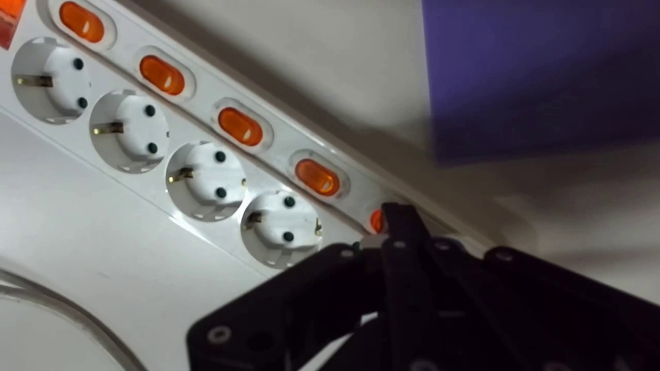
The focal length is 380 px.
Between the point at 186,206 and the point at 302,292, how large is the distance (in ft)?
0.360

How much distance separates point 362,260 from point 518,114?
0.407 ft

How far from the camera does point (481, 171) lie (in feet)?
0.656

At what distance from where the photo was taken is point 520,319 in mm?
85

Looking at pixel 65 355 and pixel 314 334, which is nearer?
pixel 314 334

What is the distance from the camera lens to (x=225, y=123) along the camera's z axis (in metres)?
0.171

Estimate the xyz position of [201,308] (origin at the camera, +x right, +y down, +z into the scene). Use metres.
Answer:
(-0.083, 0.077, 0.239)

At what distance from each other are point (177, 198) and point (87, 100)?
0.070m

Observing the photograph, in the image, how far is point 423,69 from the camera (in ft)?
0.624

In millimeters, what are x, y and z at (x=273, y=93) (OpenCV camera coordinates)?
(-31, -50, 200)

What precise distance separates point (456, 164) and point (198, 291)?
17.2 centimetres

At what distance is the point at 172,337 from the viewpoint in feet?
0.811

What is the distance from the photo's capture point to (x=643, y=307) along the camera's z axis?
9.8 centimetres

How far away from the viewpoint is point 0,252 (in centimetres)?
24.4

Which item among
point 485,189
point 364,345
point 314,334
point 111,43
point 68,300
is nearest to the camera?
point 364,345

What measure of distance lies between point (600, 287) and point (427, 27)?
5.34 inches

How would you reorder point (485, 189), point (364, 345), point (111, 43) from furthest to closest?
1. point (485, 189)
2. point (111, 43)
3. point (364, 345)

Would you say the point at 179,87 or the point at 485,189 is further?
the point at 485,189

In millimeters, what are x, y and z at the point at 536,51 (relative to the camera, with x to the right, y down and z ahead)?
(98, -65, 182)

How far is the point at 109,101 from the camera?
0.180 meters

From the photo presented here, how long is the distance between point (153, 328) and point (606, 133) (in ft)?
0.938

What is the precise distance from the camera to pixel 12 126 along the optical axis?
0.727 feet

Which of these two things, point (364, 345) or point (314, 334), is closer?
point (364, 345)
